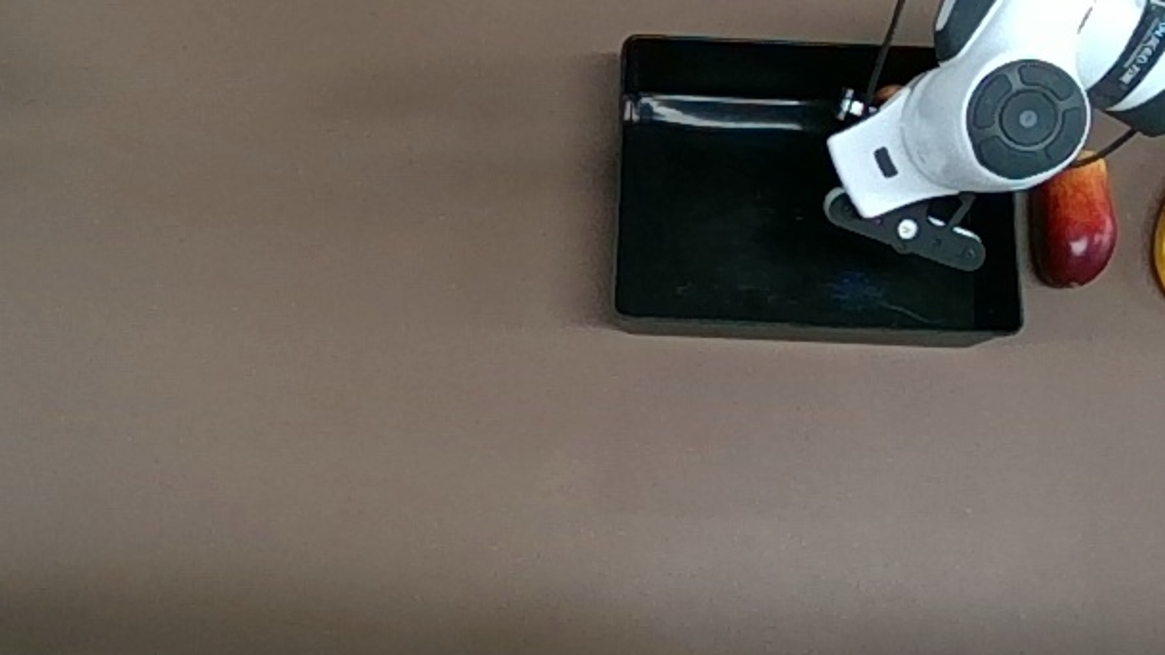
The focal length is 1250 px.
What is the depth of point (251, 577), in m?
1.00
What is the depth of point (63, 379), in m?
1.05
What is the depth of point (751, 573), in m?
1.00
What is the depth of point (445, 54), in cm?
114.9
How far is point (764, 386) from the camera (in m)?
1.05
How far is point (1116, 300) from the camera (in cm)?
107.3
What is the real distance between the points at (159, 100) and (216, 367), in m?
0.26
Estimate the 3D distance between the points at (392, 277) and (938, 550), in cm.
50.7
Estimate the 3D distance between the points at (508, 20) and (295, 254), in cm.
29.0
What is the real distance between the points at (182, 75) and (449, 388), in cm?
38.5
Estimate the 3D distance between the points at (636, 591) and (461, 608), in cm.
14.1
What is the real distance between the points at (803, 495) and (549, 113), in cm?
39.7
